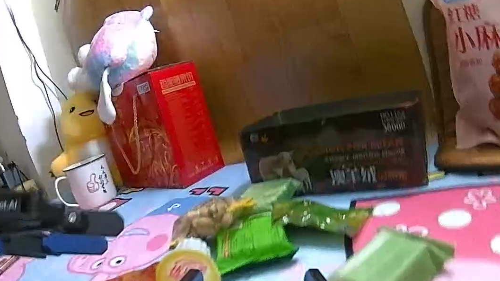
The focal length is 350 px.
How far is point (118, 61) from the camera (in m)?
0.523
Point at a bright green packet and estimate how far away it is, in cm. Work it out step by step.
Location: (258, 239)
Opposite edges: (216, 250), (285, 233)
Size in the image = sqrt((285 - 216)^2 + (250 - 233)^2) = 71 px
Actual size ≈ 5.7 cm
Distance from the camera = focal length * actual size / size in the image = 350 * 5.7 / 71 = 28.1 cm
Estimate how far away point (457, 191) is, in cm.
28.2
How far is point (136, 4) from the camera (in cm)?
60.0
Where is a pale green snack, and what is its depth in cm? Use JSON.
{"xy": [398, 265], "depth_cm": 18.9}
